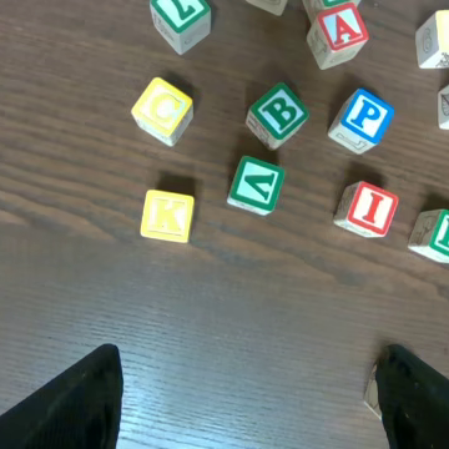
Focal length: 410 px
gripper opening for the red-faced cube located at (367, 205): 3.7 cm
